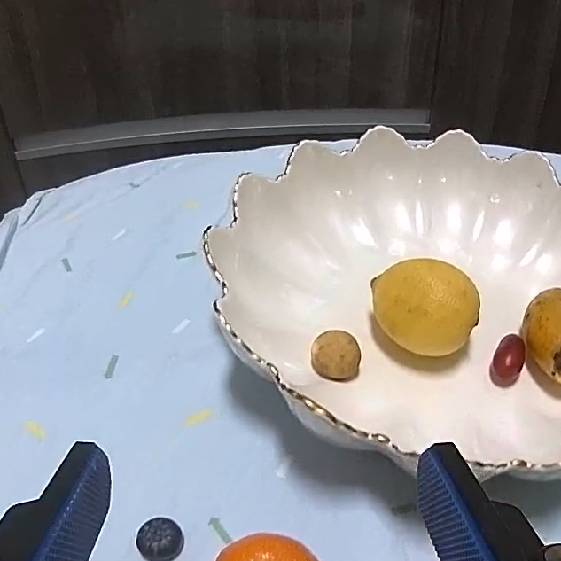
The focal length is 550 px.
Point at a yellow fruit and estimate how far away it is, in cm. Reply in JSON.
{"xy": [424, 301], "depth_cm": 27.6}
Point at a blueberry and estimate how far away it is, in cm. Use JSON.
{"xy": [159, 537], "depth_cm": 22.6}
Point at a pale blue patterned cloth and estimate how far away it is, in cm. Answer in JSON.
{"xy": [80, 329], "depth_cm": 33.3}
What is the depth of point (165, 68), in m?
0.627
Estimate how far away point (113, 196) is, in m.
0.444
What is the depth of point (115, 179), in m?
0.465
